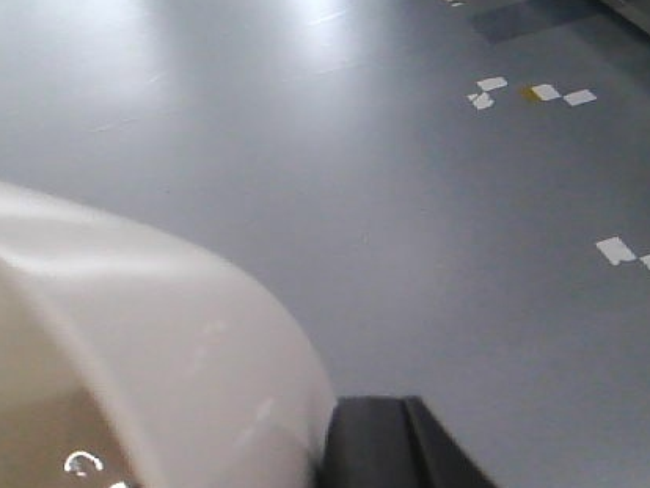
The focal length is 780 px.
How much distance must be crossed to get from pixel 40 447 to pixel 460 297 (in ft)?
4.08

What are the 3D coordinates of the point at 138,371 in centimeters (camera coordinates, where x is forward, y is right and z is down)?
(9.0, -2.2, 1.5)

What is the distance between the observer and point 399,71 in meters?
1.97

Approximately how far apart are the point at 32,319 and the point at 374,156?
1572 millimetres

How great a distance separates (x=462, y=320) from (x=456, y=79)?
0.77 m

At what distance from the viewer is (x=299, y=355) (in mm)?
138

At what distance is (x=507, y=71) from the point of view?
6.220 feet

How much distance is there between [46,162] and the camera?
190.0 centimetres

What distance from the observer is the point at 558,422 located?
3.865 ft

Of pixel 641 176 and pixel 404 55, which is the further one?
pixel 404 55

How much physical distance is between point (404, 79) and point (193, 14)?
797mm

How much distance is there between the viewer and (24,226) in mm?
104

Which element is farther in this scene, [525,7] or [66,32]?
[66,32]

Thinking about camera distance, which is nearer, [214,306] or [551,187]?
[214,306]

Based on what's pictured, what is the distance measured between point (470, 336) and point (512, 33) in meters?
1.01

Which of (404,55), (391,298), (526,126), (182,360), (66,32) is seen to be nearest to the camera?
(182,360)

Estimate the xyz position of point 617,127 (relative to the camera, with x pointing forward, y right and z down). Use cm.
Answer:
(167.3, 61.4, -24.4)

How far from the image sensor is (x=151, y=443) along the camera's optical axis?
0.273 feet

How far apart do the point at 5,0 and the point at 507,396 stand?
228.6 centimetres

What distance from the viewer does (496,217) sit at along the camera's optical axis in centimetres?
152.5

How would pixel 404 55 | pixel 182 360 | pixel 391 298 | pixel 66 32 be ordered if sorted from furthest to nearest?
pixel 66 32, pixel 404 55, pixel 391 298, pixel 182 360

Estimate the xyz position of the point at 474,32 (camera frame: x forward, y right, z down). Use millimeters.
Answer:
(2047, 388, -551)

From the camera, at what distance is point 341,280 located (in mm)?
1461
